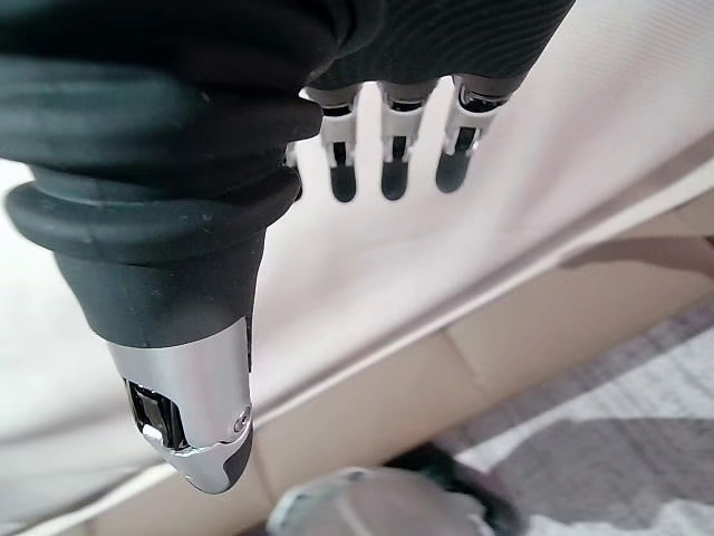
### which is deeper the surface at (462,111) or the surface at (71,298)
the surface at (71,298)

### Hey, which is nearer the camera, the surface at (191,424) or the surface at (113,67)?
the surface at (113,67)

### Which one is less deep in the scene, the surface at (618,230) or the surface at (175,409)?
the surface at (175,409)

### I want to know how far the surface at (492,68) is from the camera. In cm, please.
9.5cm

